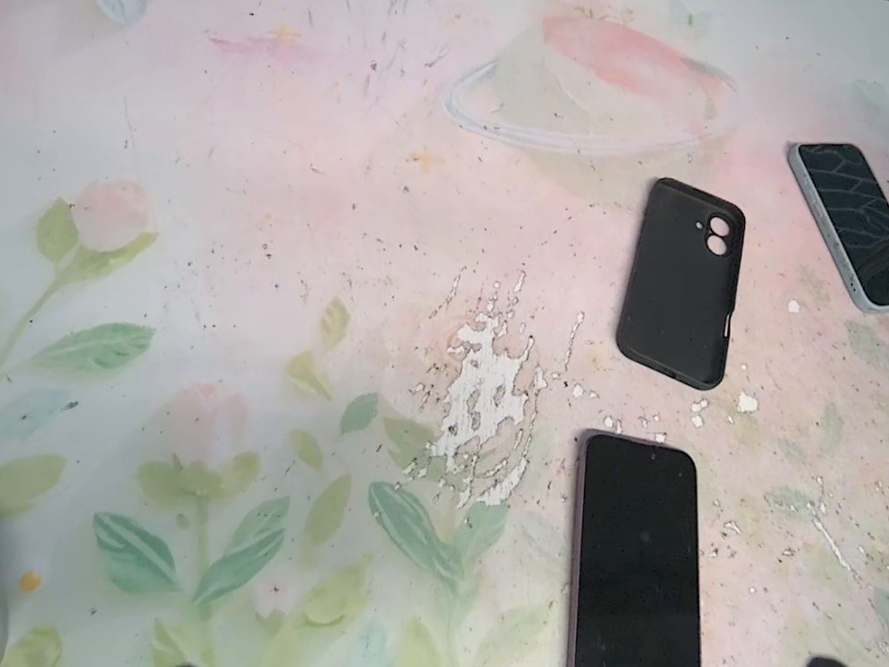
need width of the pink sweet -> There isn't a pink sweet in this view.
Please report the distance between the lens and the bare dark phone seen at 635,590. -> About 32.4 centimetres
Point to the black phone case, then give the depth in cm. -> 683,283, 42.4 centimetres
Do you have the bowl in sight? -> No
